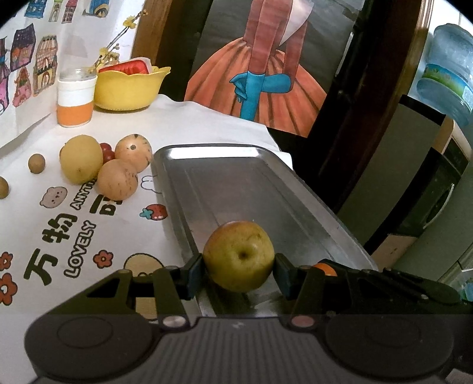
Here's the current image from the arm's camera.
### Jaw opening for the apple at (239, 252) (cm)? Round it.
4 centimeters

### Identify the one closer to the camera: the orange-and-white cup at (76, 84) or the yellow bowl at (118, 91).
The orange-and-white cup

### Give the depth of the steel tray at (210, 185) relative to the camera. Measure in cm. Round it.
29 centimeters

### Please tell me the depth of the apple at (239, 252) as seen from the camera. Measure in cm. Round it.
13 centimeters

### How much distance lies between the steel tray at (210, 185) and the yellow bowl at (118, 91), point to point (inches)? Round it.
12 inches

